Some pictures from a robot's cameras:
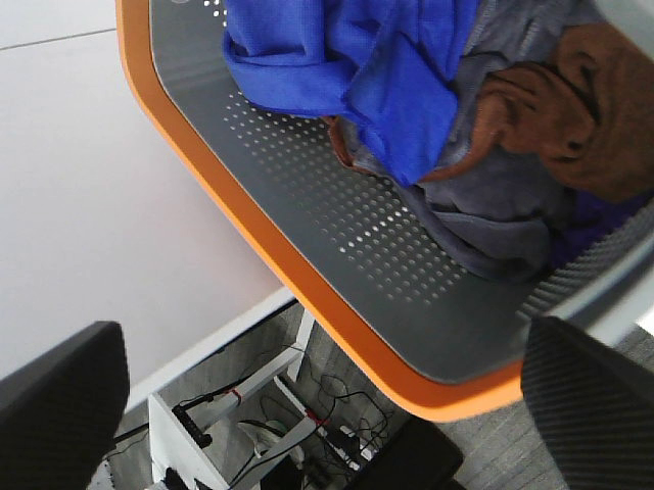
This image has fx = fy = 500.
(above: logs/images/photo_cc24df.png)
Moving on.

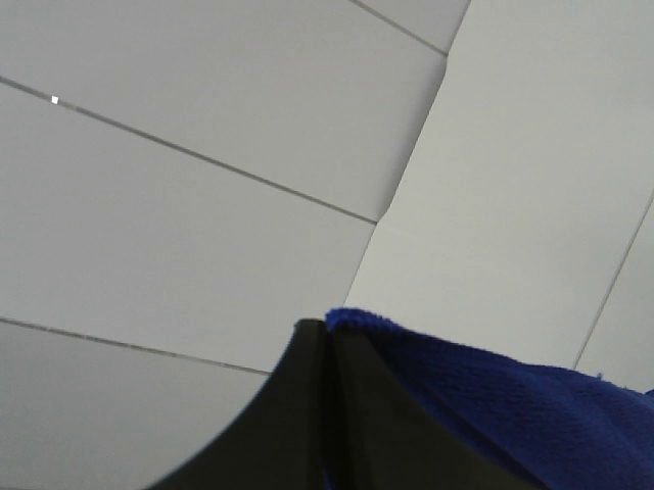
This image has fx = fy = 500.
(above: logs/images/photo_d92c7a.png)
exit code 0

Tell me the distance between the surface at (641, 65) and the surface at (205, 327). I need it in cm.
76.3
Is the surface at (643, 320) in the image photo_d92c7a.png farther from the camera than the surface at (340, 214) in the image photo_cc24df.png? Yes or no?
yes
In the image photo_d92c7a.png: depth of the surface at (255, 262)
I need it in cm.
91.1
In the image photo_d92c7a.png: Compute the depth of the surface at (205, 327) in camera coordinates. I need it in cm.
89.0
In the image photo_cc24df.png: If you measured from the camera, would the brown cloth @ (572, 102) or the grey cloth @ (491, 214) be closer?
brown cloth
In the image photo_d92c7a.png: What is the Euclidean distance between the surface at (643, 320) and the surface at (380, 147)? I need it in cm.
54.4
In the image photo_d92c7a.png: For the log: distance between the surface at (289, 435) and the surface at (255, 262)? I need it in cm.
85.0
